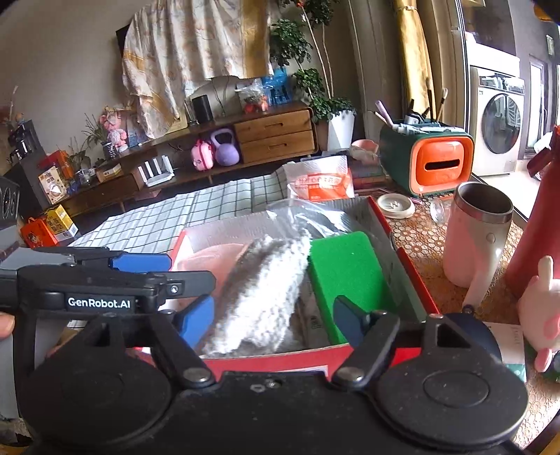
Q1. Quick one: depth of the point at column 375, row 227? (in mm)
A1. 325

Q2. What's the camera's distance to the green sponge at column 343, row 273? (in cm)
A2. 23.6

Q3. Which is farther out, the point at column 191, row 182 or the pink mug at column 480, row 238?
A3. point at column 191, row 182

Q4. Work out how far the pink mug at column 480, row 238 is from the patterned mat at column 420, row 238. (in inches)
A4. 7.1

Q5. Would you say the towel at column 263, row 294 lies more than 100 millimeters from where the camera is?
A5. yes

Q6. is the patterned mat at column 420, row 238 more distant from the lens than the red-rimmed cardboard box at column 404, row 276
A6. yes

